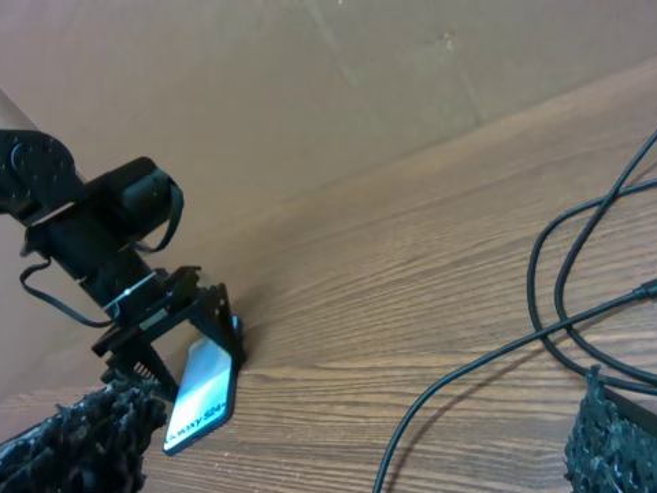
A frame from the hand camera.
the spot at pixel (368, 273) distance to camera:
460 mm
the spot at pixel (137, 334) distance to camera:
422 mm
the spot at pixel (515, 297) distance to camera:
314 mm
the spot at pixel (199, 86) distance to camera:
732 mm
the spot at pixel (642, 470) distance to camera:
71 mm
